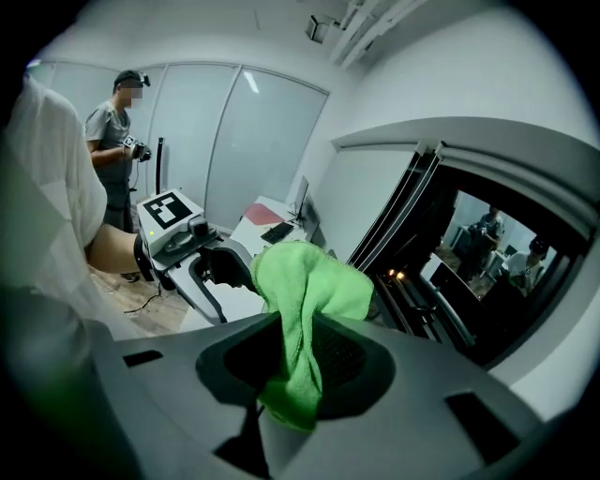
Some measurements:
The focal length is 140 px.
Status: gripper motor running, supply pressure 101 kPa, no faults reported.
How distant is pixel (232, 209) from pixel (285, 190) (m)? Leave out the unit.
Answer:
0.82
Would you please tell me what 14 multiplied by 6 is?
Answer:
14 multiplied by 6 is 84.
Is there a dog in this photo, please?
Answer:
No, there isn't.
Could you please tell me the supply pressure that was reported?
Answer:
101 kPa
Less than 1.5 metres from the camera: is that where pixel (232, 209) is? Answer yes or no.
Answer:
no
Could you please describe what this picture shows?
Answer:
A wrist or gripper camera's fisheye view shows a cloth held in front of it, with another gripper device on a person's arm, a desk, a dark window and a person standing in the room.
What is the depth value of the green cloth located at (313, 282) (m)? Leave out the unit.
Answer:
0.11
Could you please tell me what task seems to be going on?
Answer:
Someone seems to be handling a green cloth with hand-held grippers.
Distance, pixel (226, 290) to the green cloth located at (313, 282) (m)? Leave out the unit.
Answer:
0.61
